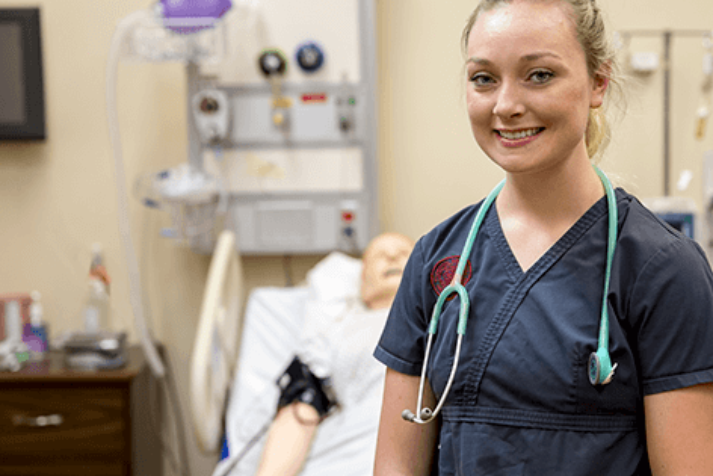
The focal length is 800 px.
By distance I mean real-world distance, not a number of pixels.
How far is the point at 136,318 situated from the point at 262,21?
1.04 m

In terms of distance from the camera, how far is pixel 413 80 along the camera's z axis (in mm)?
2744

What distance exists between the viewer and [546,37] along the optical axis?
2.66 ft

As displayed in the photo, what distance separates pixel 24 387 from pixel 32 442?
17 cm

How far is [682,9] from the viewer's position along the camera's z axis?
2.61 m

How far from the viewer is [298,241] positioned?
2702 millimetres

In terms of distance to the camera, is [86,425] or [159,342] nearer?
[86,425]

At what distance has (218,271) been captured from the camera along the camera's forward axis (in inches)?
93.8

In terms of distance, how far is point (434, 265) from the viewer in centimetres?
96

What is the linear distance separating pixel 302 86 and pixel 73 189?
3.00ft

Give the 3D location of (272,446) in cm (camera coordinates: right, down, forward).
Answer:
(-22, 54, 208)

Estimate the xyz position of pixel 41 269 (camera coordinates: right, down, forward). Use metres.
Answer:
(-1.12, 0.11, 2.90)

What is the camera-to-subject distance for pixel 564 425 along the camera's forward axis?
2.69 ft

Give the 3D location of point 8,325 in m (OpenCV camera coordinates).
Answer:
(-1.18, 0.30, 2.76)

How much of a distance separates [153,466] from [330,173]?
47.1 inches

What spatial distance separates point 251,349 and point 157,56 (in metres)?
0.97

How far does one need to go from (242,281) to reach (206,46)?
0.82 metres

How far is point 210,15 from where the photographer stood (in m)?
2.42

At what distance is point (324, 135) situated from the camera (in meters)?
2.66
